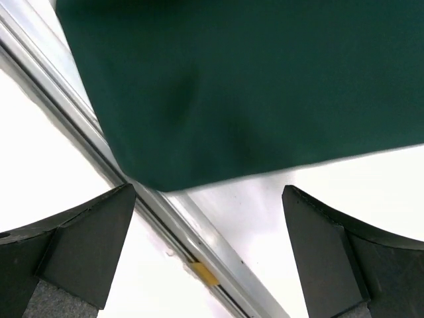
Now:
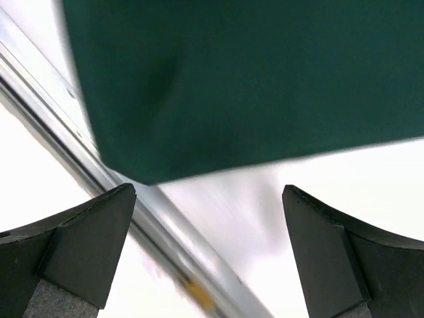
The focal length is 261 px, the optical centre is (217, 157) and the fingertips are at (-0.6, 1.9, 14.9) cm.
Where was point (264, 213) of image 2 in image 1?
[267, 198]
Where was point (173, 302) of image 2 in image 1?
[181, 277]
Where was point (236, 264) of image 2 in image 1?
[236, 241]
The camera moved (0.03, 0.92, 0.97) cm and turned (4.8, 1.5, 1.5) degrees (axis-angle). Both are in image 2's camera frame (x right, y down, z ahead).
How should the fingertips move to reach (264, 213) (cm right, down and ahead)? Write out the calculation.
Match in image 1: (267, 198)
Lens distortion: small
Corrected for the turn = (267, 198) rotated by (-4.8, -1.5, -1.5) degrees = (262, 219)
Parallax in y = 219 − 213 = 6 px, too small to triangulate
Estimated depth ≈ 22.3 cm
Right of the camera = (x − centre x) × depth / focal length = (264 − 217) × 22.3 / 261 = 4.0 cm
Down from the camera = (y − centre y) × depth / focal length = (213 − 157) × 22.3 / 261 = 4.8 cm
From the fingertips = (right, down, depth) − fingertips = (4.0, 4.8, 22.3) − (-0.6, 1.9, 14.9) = (4.6, 2.9, 7.4) cm
Between the fingers? no
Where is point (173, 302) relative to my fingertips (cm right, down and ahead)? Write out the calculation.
Match in image 1: (181, 277)
Lens distortion: small
Corrected for the turn = (181, 277) rotated by (-4.8, -1.5, -1.5) degrees = (176, 306)
Parallax in y = 306 − 302 = 4 px, too small to triangulate
Estimated depth ≈ 22.5 cm
Right of the camera ≈ -3.8 cm
Down from the camera ≈ 12.7 cm
From the fingertips = (right, down, depth) − fingertips = (-3.8, 12.7, 22.5) − (-0.6, 1.9, 14.9) = (-3.2, 10.8, 7.6) cm
Between the fingers? no
